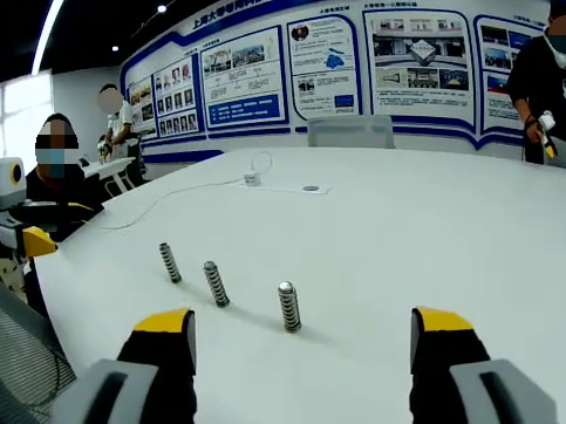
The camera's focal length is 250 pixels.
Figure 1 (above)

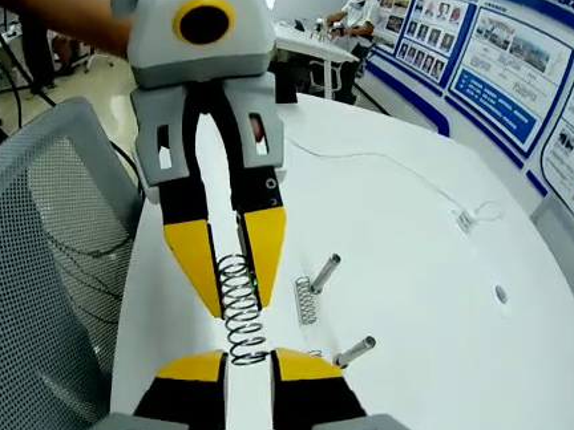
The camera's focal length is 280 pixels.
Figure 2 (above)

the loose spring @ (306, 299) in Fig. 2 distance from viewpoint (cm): 29.3
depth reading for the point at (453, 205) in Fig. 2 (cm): 57.0
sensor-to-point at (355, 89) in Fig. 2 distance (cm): 423.3
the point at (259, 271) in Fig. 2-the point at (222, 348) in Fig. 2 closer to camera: point at (259, 271) in Fig. 2
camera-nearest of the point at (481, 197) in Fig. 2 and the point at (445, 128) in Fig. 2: point at (481, 197) in Fig. 2
